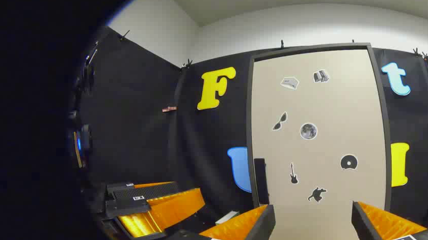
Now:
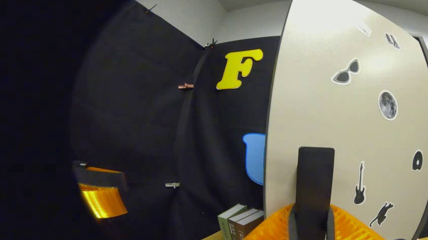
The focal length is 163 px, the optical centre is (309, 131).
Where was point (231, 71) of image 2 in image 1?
[209, 91]
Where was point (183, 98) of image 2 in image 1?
[168, 121]
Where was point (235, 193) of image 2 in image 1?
[227, 202]
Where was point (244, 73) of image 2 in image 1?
[221, 92]
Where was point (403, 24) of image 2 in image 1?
[371, 23]
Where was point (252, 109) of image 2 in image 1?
[232, 124]
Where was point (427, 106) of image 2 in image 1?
[365, 120]
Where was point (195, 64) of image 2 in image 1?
[174, 86]
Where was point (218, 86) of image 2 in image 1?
[198, 106]
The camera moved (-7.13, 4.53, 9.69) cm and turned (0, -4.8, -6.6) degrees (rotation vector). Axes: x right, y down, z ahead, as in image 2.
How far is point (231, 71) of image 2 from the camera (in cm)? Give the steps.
Match in image 1: (209, 91)
Lens distortion: too large to triangulate
Depth by eye ≈ 81.8 cm
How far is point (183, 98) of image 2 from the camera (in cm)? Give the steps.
Match in image 1: (168, 121)
Lens distortion: too large to triangulate
Depth by eye ≈ 78.5 cm
